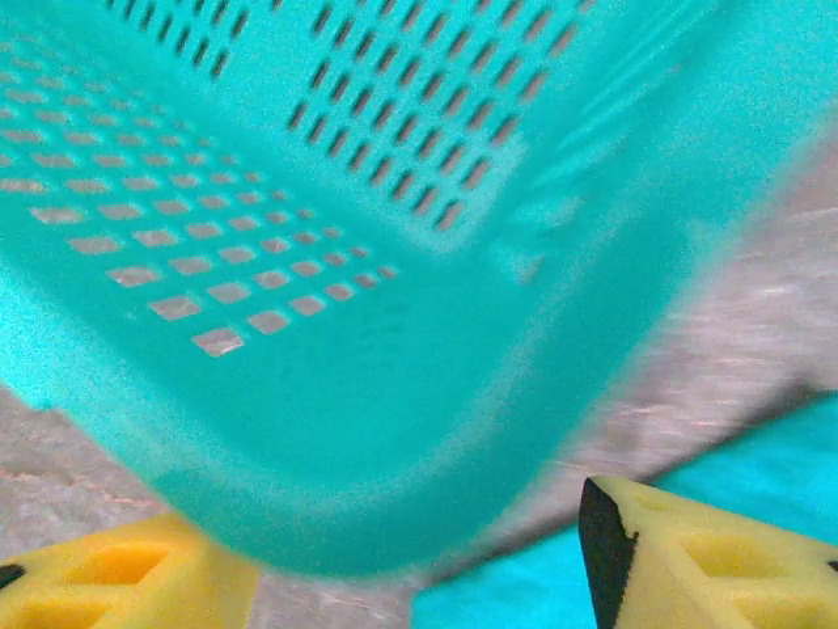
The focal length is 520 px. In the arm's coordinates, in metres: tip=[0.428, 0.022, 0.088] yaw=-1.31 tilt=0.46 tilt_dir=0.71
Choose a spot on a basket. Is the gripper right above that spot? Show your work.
Basket: at (327, 262)
Spot straight below the gripper: (419, 506)
Error right in the image ≈ -0.035 m
Error up in the image ≈ 0.048 m
Image right, in the arm's axes = (cos(yaw), sin(yaw)) = (cos(-1.31), sin(-1.31)) = (0.258, -0.966)
Image up, in the arm's axes = (-sin(yaw), cos(yaw)) = (0.966, 0.258)
Move = error right × image right + error up × image up = -0.035 × (0.258, -0.966) + 0.048 × (0.966, 0.258) = (0.037, 0.046) m
Target = tip + move = (0.428, 0.022) + (0.037, 0.046) = (0.465, 0.068) m
Length of the move = √(0.037² + 0.046²) = 0.059 m
Lined up (within 0.02 m)? 0.059 ≥ 0.02, so no
